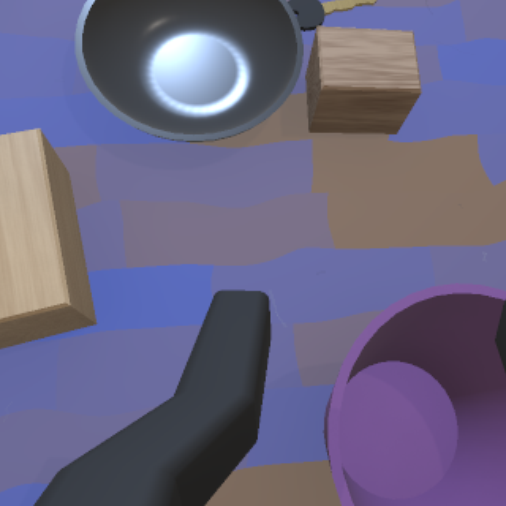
What is the distance that the fingertips are from the block at (361, 79)?
(a) 6.5 inches
(b) 3.0 inches
a
Of the cup and the bowl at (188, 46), which is nearer to your fingertips?
(a) the cup
(b) the bowl
a
Is the key located on the left relative to the gripper in this image?
(a) No
(b) Yes
b
aim check on the spot at (329, 272), tolerance 1.7 inches
(a) Yes
(b) No
b
is the spot at (54, 470) more right than the gripper fingers
(a) No
(b) Yes
a
How far forward of the tool tip is the key, along the tool axis?
(a) 5.9 inches
(b) 9.4 inches
b
